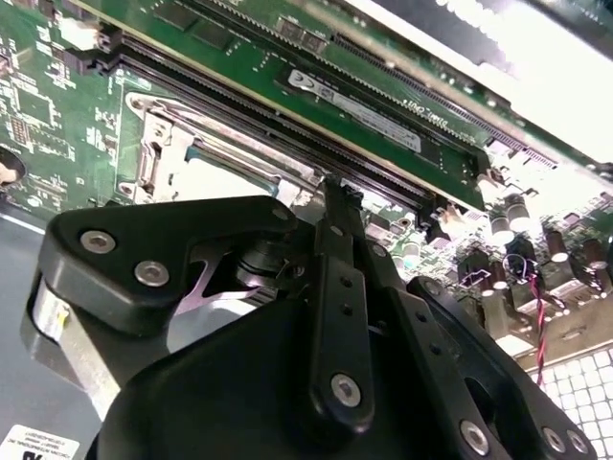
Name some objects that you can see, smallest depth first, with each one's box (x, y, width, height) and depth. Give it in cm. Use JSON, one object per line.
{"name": "green RAM module", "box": [226, 0, 381, 186], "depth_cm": 5.9}
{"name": "green RAM module", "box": [75, 0, 411, 211], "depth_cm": 10.9}
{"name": "green circuit board", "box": [77, 0, 516, 168], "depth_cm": 11.3}
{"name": "green RAM module", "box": [226, 0, 265, 147], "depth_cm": 12.1}
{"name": "black memory slot", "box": [180, 0, 302, 156], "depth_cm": 12.2}
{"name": "black memory slot", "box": [119, 37, 314, 173], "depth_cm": 14.1}
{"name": "cylindrical capacitor", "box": [507, 195, 25, 37], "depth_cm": 15.0}
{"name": "metal mesh panel", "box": [543, 345, 70, 115], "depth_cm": 15.4}
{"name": "cylindrical capacitor", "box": [583, 239, 24, 31], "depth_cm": 15.5}
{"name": "cylindrical capacitor", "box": [490, 216, 24, 30], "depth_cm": 15.7}
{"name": "cylindrical capacitor", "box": [545, 231, 24, 32], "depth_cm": 15.8}
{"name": "cylindrical capacitor", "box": [489, 261, 20, 29], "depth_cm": 17.4}
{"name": "cylindrical capacitor", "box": [402, 242, 18, 27], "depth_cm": 17.9}
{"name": "cylindrical capacitor", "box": [479, 277, 15, 20], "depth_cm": 17.9}
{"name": "cylindrical capacitor", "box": [393, 256, 12, 17], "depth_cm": 18.9}

